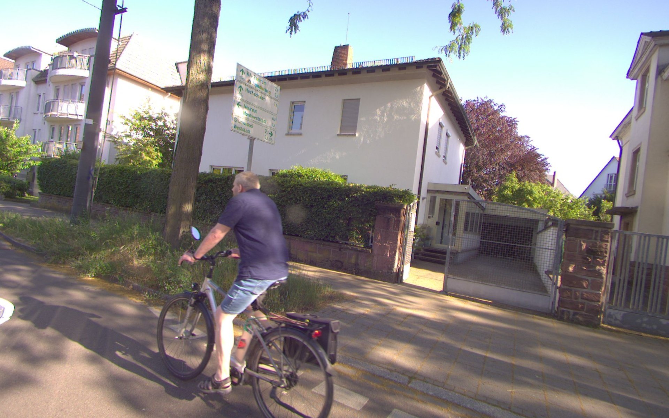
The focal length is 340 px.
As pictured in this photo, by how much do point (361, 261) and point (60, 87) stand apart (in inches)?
1103

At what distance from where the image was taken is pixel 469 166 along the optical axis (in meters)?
45.0

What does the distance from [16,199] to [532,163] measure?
49.6 meters

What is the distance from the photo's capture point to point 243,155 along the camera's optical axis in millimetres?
16977

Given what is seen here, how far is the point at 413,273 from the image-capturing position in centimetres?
980

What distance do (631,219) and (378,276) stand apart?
1237cm

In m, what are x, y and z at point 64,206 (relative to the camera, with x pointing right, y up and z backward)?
(-12.04, 0.52, -15.23)

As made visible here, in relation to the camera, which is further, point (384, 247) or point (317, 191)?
point (317, 191)

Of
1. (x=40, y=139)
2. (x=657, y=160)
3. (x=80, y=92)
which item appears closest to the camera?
(x=657, y=160)

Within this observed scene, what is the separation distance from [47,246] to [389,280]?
7.47 m

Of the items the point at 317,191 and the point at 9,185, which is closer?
the point at 317,191

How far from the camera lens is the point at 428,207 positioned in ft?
48.2

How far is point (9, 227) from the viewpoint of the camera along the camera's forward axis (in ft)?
29.8

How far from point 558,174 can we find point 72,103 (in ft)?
249

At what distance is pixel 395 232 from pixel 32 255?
25.4ft

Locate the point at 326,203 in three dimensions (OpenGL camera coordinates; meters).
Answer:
(-0.24, 0.37, -8.69)

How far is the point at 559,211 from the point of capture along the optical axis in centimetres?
2528

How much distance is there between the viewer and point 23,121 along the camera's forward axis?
2737cm

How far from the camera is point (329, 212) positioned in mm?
8636

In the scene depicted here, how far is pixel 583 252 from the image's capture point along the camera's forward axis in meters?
6.22

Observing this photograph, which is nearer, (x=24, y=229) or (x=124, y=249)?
(x=124, y=249)

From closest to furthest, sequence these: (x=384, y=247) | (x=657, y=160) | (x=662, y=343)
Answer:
(x=662, y=343), (x=384, y=247), (x=657, y=160)

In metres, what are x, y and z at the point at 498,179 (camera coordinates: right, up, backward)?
(19.51, 4.48, -41.41)
